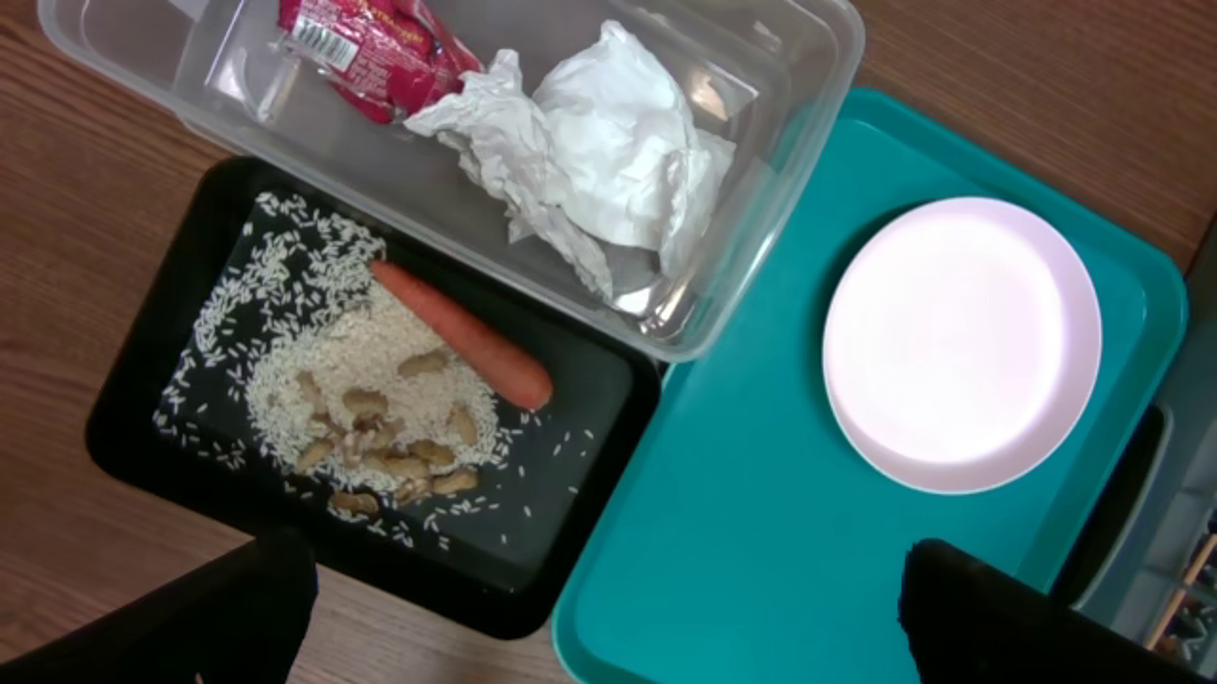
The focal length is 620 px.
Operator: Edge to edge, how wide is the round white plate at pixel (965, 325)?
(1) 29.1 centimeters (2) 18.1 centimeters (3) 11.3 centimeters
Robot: 2
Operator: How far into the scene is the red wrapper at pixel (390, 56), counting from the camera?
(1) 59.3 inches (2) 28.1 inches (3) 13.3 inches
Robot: 3
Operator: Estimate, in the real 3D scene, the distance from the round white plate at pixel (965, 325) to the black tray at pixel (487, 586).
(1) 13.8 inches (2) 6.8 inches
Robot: 1
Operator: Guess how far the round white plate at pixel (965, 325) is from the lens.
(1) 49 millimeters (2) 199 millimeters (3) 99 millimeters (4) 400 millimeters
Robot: 4
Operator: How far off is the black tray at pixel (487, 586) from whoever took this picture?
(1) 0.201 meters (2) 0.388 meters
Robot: 2
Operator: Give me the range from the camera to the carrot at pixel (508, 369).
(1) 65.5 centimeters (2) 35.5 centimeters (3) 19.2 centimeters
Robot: 2
